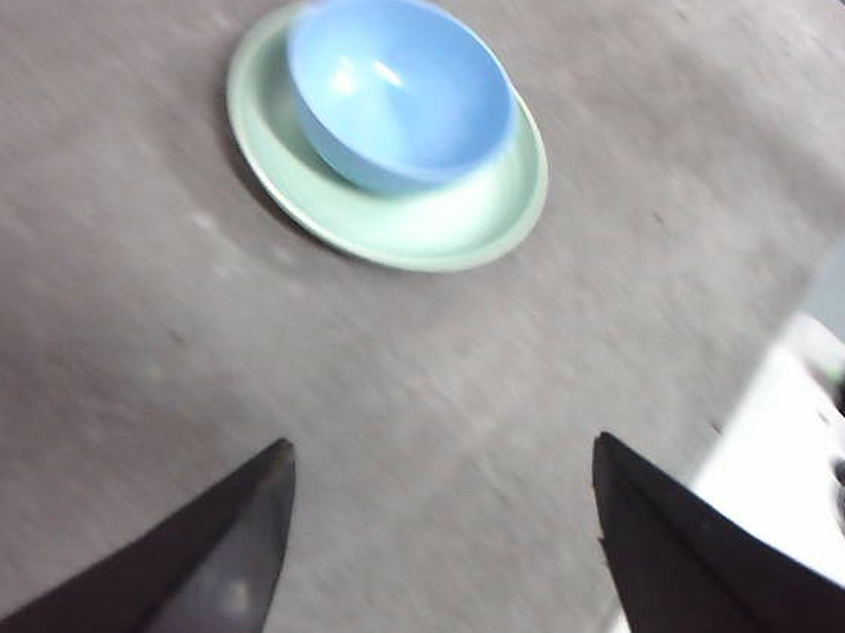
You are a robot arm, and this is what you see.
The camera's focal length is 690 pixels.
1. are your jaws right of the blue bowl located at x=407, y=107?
Yes.
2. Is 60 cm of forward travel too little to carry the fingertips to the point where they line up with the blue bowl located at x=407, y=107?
No.
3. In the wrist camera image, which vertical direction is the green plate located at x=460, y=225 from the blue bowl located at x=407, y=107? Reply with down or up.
down
